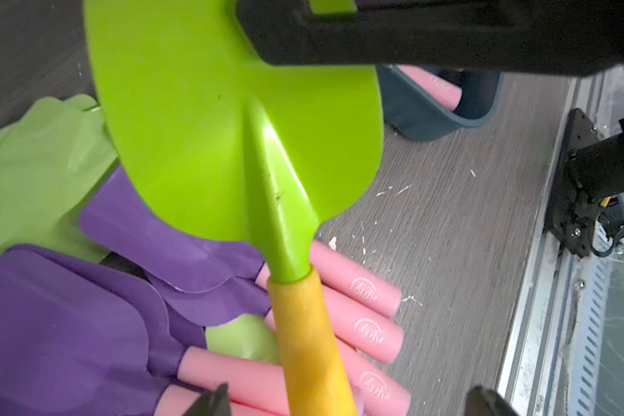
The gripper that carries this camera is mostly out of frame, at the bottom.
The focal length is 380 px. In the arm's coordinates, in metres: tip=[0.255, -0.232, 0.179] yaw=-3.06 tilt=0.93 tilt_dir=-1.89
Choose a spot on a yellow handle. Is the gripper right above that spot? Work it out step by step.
Yellow handle: at (329, 403)
Spot straight below the gripper: (305, 404)
Error right in the image ≈ 0.007 m
Error up in the image ≈ 0.000 m
Image right, in the arm's axes = (cos(yaw), sin(yaw)) = (cos(-3.06), sin(-3.06)) = (-0.997, -0.082)
Image up, in the arm's axes = (-sin(yaw), cos(yaw)) = (0.082, -0.997)
Move = error right × image right + error up × image up = 0.007 × (-0.997, -0.082) + 0.000 × (0.082, -0.997) = (-0.007, -0.001) m
Target = tip + move = (0.255, -0.232) + (-0.007, -0.001) = (0.248, -0.233) m
Distance to move = √((-0.007)² + (-0.001)²) = 0.007 m
Lined up (within 0.02 m)? 0.007 < 0.02, so yes
